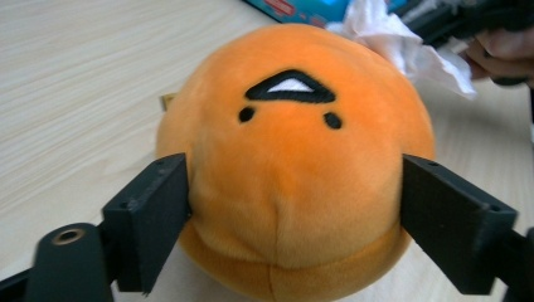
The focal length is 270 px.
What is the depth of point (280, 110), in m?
0.09
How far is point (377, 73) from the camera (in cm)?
10.0
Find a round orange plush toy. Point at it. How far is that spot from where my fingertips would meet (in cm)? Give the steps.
Where the fingertips would meet: pixel (290, 169), depth ≈ 11.4 cm
Round orange plush toy: pixel (295, 118), depth ≈ 9.1 cm
Ahead = object depth − fingertip depth = 9.1 − 11.4 = -2.3 cm
Right of the fingertips ≈ 0.0 cm
Down from the fingertips ≈ -1.8 cm
Total distance = √(ahead² + right² + down²) = √((-2.3)² + 0.0² + (-1.8)²) = 2.9 cm
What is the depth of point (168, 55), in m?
0.27
